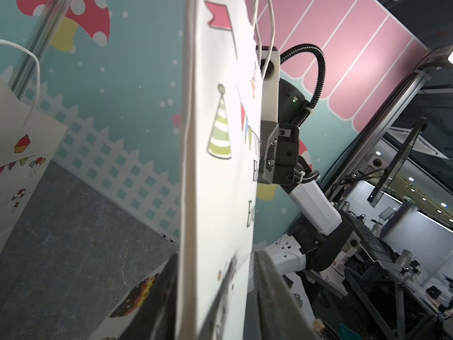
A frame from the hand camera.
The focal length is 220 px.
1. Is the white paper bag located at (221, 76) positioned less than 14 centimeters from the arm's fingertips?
Yes
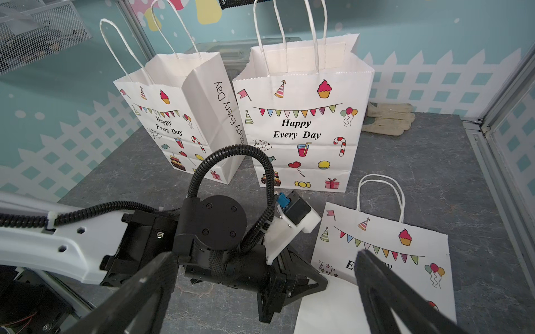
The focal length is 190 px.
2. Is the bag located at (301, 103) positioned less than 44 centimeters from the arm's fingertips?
Yes
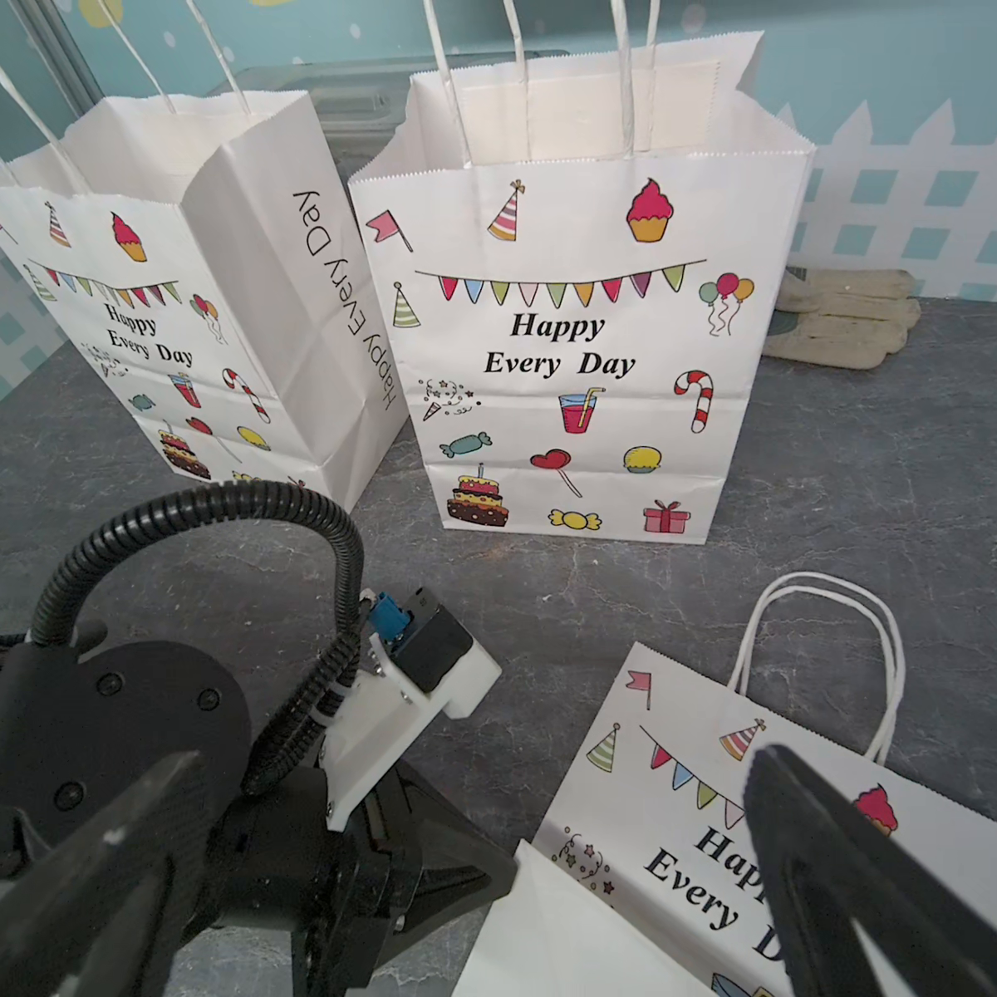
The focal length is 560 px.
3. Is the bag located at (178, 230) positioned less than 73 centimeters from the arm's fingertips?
Yes
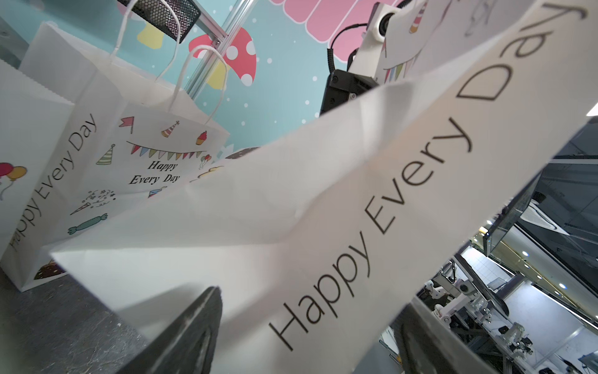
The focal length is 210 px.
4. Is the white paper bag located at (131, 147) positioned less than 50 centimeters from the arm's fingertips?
Yes
